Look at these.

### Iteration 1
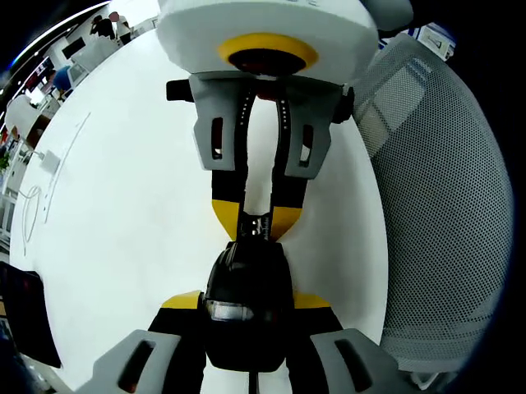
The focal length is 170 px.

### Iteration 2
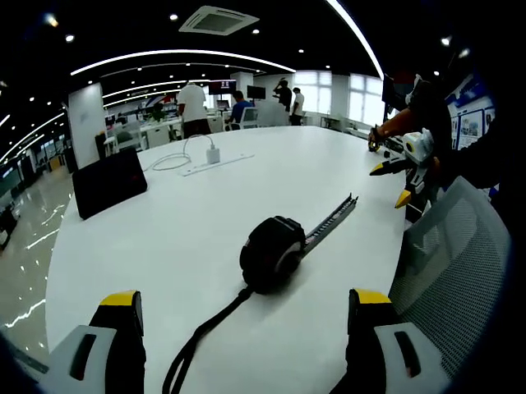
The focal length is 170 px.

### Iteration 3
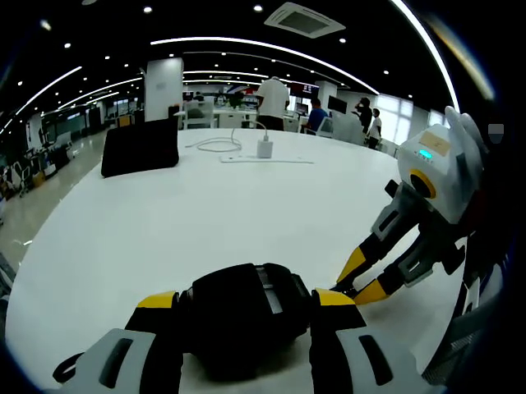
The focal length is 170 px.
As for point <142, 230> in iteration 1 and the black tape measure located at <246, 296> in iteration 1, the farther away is point <142, 230> in iteration 1.
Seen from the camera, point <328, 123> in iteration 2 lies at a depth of 4.815 m.
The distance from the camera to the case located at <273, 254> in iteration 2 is 0.174 m.
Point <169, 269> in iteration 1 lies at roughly 0.148 m from the camera.
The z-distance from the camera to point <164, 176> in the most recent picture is 0.358 m.
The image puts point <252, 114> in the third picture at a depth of 2.906 m.
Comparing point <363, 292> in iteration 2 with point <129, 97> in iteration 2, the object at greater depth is point <129, 97> in iteration 2.
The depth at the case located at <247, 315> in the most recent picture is 0.072 m.
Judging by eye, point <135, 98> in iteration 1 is 0.242 m from the camera.
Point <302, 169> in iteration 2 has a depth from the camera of 0.572 m.
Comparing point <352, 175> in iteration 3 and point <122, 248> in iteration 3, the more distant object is point <352, 175> in iteration 3.
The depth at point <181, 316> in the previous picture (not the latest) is 0.172 m.
